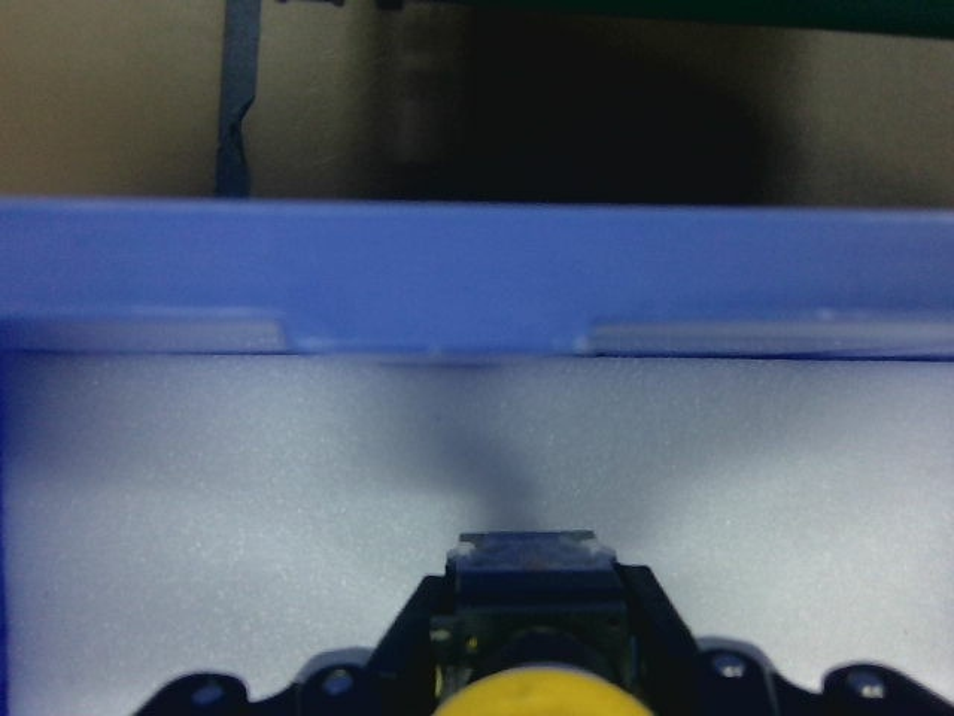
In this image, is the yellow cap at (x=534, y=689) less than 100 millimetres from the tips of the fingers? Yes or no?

Yes.

